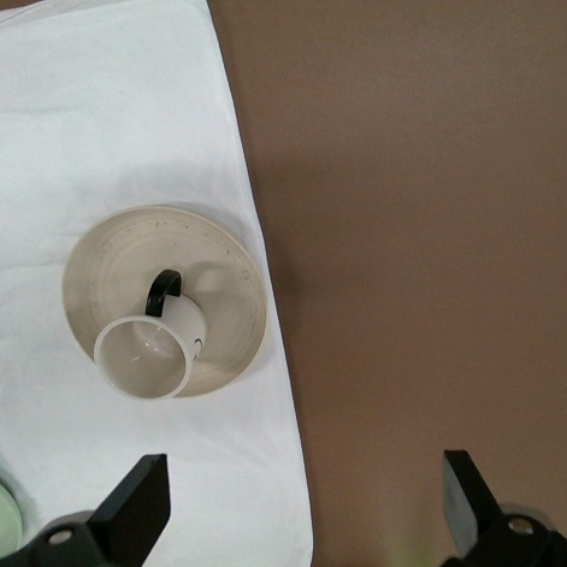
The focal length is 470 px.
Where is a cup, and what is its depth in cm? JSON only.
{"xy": [146, 354], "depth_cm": 55.4}
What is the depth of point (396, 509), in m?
0.638
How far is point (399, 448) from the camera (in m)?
0.605
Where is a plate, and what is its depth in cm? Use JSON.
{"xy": [116, 259], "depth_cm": 52.2}
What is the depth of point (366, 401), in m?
0.584
